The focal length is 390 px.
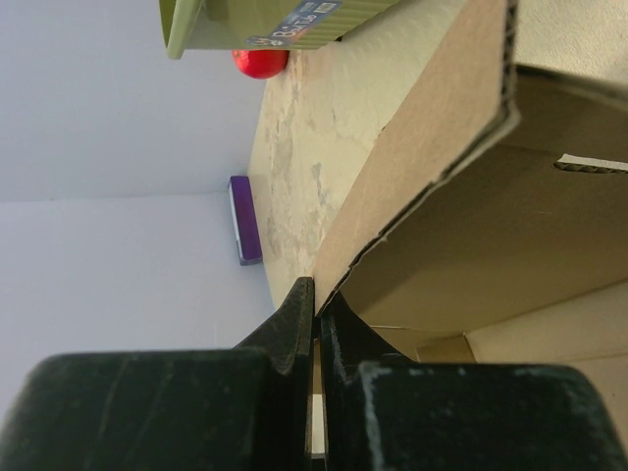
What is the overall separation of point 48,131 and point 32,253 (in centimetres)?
24.0

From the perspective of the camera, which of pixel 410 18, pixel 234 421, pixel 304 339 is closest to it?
pixel 234 421

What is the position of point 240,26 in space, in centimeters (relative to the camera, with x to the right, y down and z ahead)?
(-5.9, -15.7, 28.1)

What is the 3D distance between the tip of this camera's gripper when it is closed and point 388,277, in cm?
2.9

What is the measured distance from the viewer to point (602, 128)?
79 millimetres

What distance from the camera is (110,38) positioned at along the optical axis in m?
0.518

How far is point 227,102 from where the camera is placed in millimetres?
669

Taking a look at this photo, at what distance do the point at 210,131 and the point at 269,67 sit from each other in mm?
235

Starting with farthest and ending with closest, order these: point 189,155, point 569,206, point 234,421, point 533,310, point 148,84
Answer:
point 189,155 → point 148,84 → point 533,310 → point 569,206 → point 234,421

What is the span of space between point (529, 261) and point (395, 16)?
244mm

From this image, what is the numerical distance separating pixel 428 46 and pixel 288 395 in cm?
29.0

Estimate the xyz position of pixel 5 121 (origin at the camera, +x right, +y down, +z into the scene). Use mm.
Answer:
(-482, -183, 581)

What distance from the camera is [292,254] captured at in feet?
2.007

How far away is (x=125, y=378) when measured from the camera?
3.2 cm

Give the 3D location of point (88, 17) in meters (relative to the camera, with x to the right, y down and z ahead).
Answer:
(-0.298, -0.287, 0.487)

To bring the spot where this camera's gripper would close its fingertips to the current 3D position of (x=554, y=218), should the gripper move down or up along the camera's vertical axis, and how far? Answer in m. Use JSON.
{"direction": "up", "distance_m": 0.025}

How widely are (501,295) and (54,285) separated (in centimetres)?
77.1

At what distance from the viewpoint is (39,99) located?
22.27 inches

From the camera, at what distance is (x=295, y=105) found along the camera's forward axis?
53.1 centimetres

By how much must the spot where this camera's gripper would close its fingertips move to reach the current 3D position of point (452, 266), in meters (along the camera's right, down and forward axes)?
(0.054, -0.008, 0.004)

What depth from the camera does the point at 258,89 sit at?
663 mm

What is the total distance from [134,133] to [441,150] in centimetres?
72.4

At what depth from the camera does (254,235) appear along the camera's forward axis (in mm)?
804

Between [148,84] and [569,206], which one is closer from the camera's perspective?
[569,206]

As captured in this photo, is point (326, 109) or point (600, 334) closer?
point (600, 334)

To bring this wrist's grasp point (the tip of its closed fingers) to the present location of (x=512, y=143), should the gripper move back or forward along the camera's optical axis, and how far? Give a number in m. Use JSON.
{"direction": "back", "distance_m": 0.064}

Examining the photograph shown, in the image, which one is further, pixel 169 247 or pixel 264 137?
pixel 169 247
